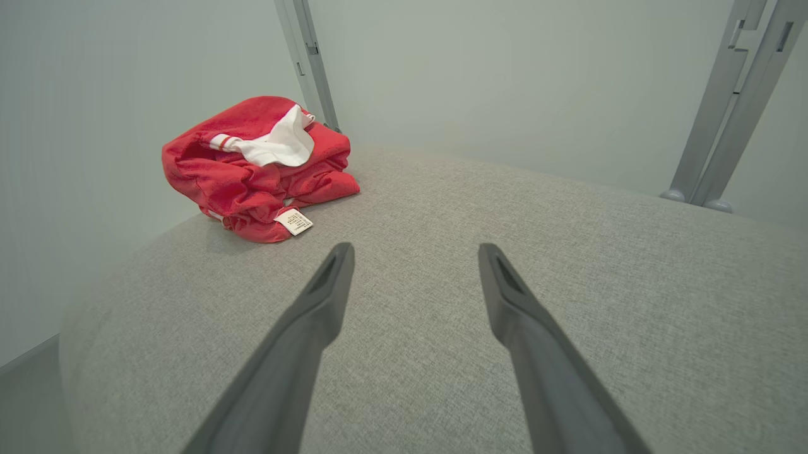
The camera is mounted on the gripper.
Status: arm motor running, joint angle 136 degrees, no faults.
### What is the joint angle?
The joint angle is 136 degrees.

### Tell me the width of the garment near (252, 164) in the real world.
6.9 inches

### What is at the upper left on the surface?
It is a crumpled piece of red clothing or fabric with a white part.

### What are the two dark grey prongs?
The gripper's fingers

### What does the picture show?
A gripper's two fingers reach over a grey textured surface where a crumpled red and white cloth item lies, with pale panels and metal posts behind.

